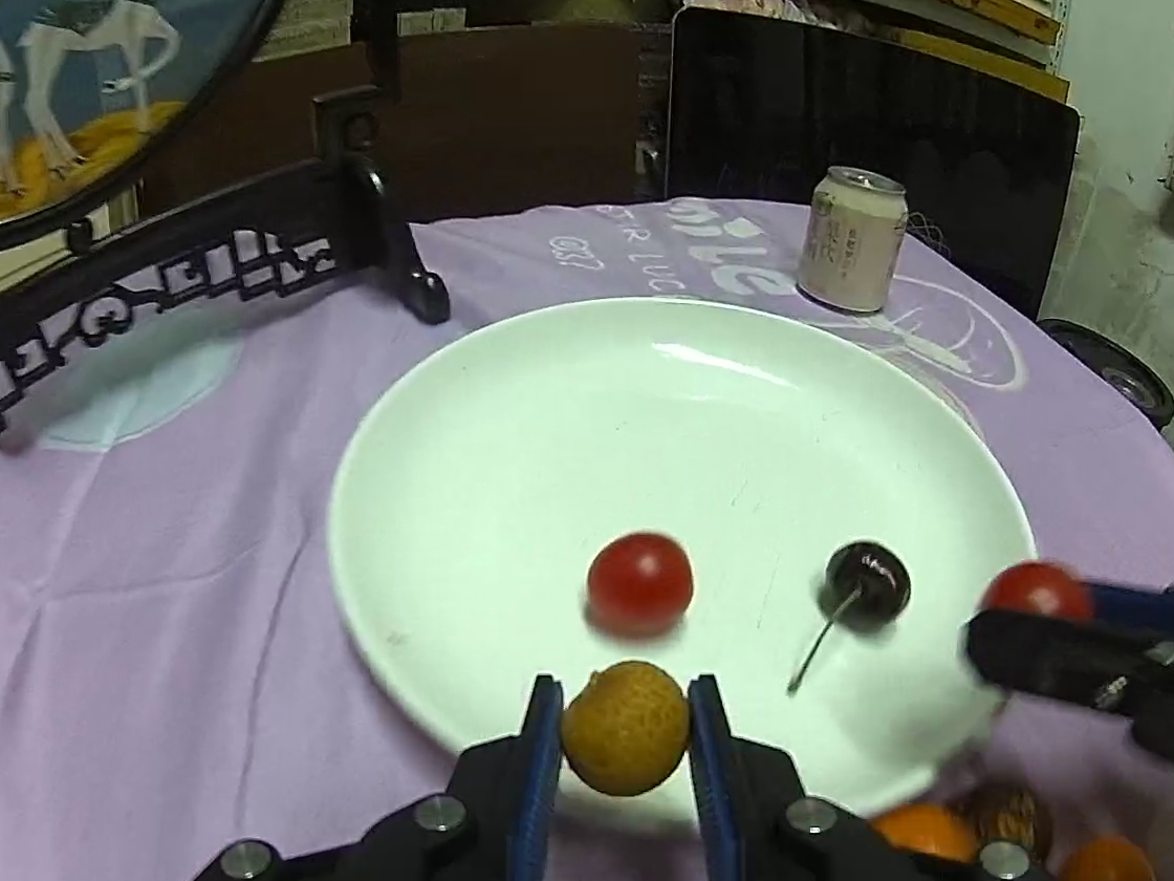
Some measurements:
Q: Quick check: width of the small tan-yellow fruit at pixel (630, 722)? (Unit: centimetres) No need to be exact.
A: 2
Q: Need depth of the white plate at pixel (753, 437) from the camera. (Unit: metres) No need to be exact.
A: 0.28
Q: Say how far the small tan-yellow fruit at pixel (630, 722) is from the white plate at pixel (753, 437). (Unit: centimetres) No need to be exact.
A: 20
